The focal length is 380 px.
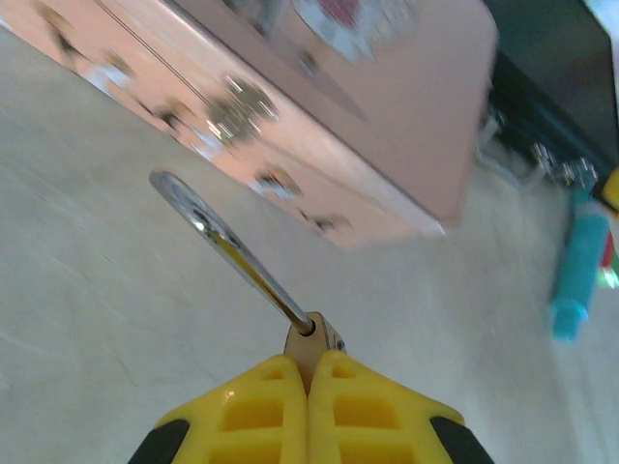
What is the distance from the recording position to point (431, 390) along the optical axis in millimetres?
288

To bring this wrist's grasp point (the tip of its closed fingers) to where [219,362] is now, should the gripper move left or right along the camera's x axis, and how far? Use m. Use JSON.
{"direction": "left", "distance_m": 0.046}

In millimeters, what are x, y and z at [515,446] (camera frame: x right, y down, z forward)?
(187, 188, 332)

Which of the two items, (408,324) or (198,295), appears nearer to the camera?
(198,295)

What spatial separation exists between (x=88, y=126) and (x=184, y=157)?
0.05 metres

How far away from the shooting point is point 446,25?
22.5 centimetres

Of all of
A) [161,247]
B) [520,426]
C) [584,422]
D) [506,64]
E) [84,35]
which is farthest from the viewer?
[584,422]

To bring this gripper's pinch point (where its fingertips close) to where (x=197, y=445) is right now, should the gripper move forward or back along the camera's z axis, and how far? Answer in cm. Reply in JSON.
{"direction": "back", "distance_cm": 3.7}

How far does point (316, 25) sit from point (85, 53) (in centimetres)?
10.4

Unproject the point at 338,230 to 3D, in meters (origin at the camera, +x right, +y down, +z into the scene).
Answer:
(0.021, -0.002, 0.238)

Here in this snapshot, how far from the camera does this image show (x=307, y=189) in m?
0.20

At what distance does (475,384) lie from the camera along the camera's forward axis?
31.7 centimetres

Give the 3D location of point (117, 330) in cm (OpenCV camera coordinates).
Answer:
(-8.8, 4.6, 17.9)

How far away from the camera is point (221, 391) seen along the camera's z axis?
0.236ft

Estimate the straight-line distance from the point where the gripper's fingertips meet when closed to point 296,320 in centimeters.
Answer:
1.4

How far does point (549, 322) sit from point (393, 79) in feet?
1.15

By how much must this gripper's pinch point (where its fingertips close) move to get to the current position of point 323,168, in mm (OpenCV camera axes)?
(8, -66, 88)

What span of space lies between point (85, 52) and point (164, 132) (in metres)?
0.05

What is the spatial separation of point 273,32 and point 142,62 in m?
0.06

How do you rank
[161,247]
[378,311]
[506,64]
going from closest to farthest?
[161,247], [378,311], [506,64]

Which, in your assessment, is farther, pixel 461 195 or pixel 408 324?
pixel 408 324

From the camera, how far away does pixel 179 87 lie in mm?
165

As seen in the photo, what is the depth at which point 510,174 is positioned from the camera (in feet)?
1.28

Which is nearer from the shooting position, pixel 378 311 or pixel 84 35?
pixel 84 35

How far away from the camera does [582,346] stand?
0.44 metres

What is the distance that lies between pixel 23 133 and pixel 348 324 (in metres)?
0.21

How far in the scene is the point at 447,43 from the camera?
0.22 metres
